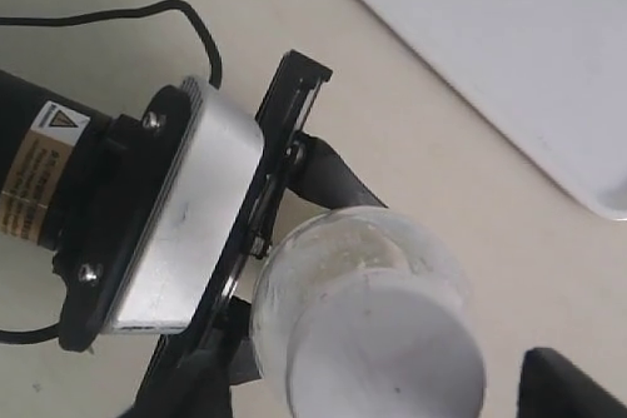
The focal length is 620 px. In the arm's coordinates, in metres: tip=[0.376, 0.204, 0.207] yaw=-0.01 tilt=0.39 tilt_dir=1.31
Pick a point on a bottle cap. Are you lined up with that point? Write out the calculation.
Bottle cap: pixel (384, 379)
Spot straight below the gripper: (374, 390)
Error right in the picture ~ 0.002 m
Error up in the picture ~ 0.002 m
Picture right, in the arm's axes = (cos(yaw), sin(yaw)) = (cos(-0.01), sin(-0.01)) = (1.000, -0.010)
Picture up, in the arm's axes = (-sin(yaw), cos(yaw)) = (0.010, 1.000)
Move = error right * picture right + error up * picture up = 0.002 * (1.000, -0.010) + 0.002 * (0.010, 1.000) = (0.002, 0.002) m
New position = tip + move = (0.376, 0.204) + (0.002, 0.002) = (0.378, 0.206) m
Length of the move = sqrt(0.002**2 + 0.002**2) = 0.003 m
Lined up (within 0.02 m)? 0.003 < 0.02, so yes
